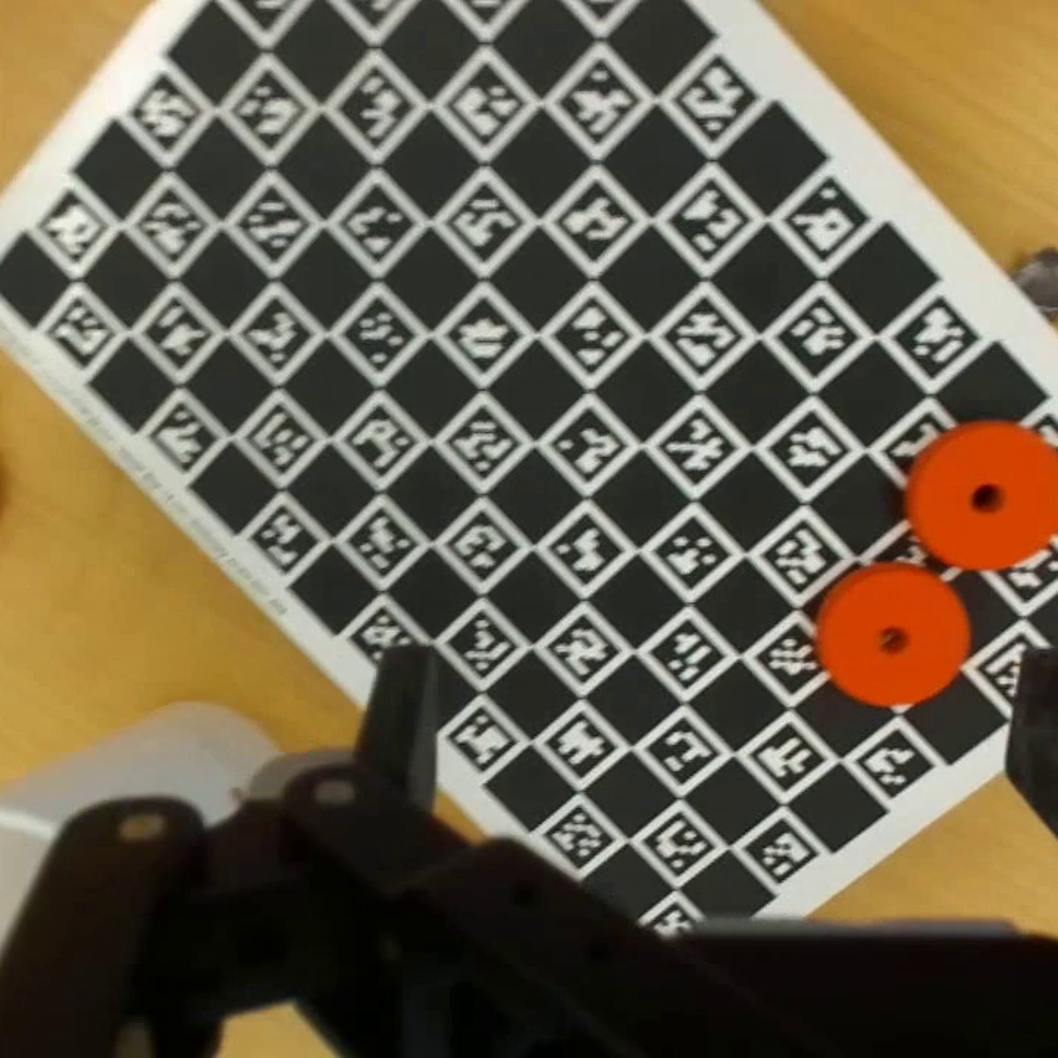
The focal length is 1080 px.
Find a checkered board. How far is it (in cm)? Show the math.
Pixel: (491, 291)
Endpoints: (322, 666), (869, 131)
Size in pixels = √((869 − 322)² + (666 − 131)²) = 765 px
Real size ≈ 20.0 cm
Distance = focal length × real size ÷ size in pixels = 1080 × 20.0 ÷ 765 = 28.2 cm
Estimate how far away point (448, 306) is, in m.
0.28
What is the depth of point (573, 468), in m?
0.29
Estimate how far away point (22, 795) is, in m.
0.23
